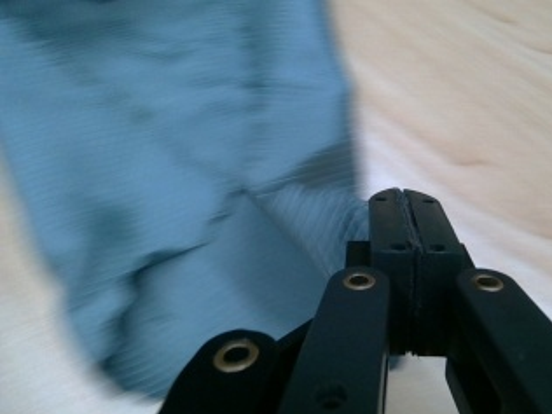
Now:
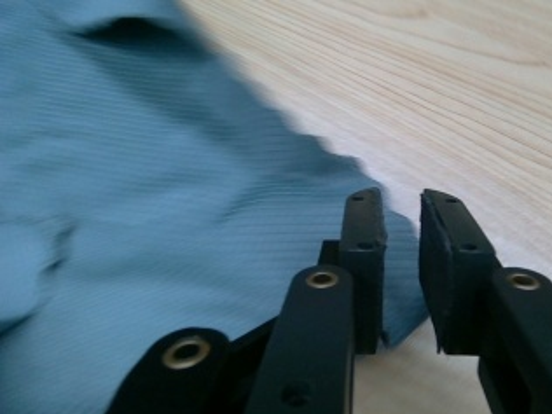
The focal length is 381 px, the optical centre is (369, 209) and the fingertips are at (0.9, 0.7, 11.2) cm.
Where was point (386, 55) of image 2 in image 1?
[528, 82]
